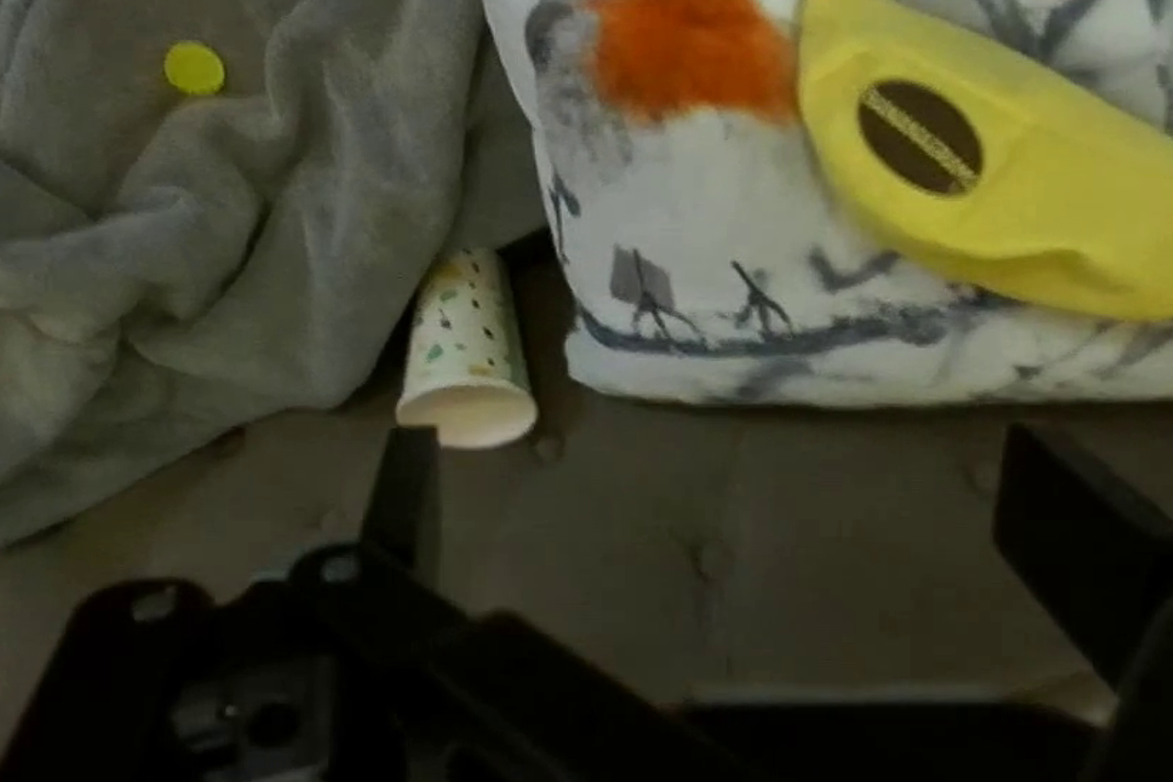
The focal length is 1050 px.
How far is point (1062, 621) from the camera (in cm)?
14.2
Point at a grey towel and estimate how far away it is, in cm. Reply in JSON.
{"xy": [82, 266], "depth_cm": 56.7}
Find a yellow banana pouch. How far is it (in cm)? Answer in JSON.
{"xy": [1001, 177], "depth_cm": 35.9}
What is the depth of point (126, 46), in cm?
57.0
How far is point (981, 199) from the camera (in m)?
0.364
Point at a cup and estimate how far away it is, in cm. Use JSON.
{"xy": [468, 401], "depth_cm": 67.4}
